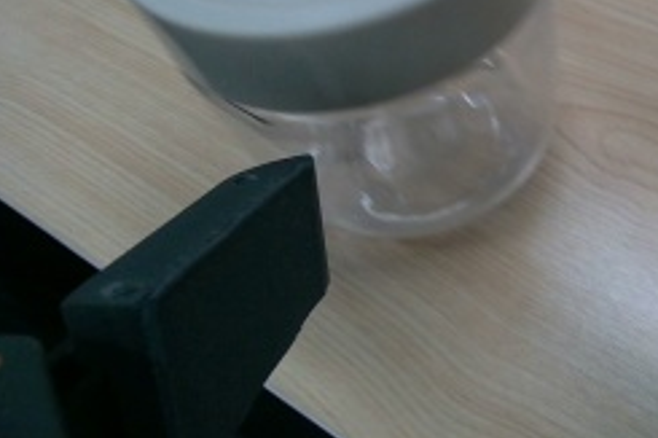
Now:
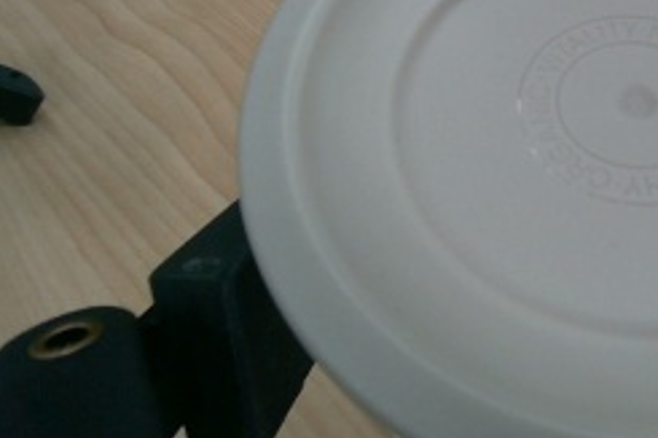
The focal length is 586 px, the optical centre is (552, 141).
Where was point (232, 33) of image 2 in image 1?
out of view
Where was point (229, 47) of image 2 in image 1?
out of view
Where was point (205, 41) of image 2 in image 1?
out of view
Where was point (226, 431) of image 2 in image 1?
out of view
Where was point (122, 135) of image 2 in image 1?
out of view
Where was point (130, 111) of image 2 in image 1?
out of view
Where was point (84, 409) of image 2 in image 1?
on the gripper
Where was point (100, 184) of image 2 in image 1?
out of view
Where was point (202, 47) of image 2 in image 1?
out of view
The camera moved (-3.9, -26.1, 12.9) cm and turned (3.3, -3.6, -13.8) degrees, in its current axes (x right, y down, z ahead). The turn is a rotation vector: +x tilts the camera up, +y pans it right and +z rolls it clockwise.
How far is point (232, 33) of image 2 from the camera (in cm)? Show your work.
In image 1: out of view, so can't triangulate
Depth by eye ≈ 27.5 cm
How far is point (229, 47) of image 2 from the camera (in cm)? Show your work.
In image 1: out of view, so can't triangulate
Depth by eye ≈ 27.0 cm
